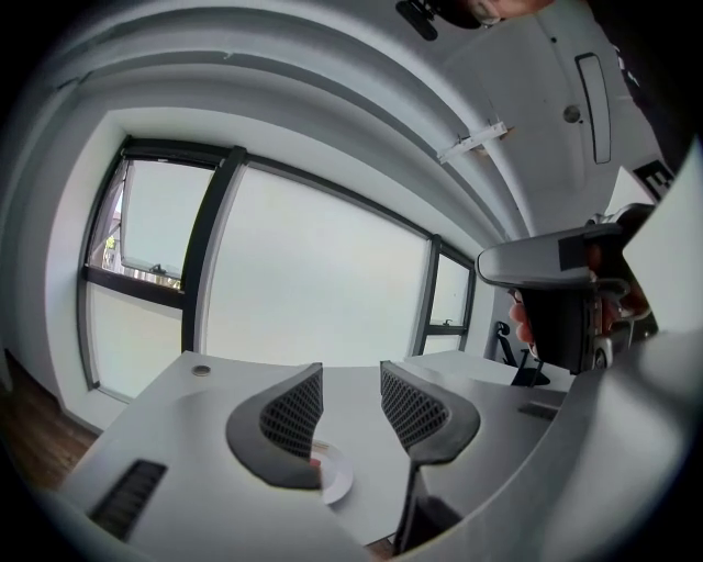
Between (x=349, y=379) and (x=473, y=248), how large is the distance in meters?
1.671

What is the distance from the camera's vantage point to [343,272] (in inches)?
42.73

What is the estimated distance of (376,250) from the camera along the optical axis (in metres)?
1.200

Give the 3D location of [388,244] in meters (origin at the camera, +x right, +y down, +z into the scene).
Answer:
(0.288, -0.297, 1.250)

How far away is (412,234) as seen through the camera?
4.484 ft

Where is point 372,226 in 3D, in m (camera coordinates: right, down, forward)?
(0.160, -0.411, 1.177)

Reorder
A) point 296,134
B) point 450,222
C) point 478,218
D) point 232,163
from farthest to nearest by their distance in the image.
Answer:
point 478,218 > point 450,222 > point 232,163 > point 296,134

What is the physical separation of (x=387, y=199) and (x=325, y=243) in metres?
0.514

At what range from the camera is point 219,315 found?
29.74 inches

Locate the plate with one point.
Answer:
(335, 478)

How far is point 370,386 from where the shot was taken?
0.590m

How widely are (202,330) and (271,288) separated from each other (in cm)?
45.6

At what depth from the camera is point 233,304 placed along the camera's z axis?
79.2 cm

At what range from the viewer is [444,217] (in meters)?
1.077

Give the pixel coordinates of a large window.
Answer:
(320,276)

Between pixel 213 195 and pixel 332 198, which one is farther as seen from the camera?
pixel 332 198

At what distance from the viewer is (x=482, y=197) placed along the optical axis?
37.90 inches

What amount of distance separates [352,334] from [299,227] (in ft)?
2.584
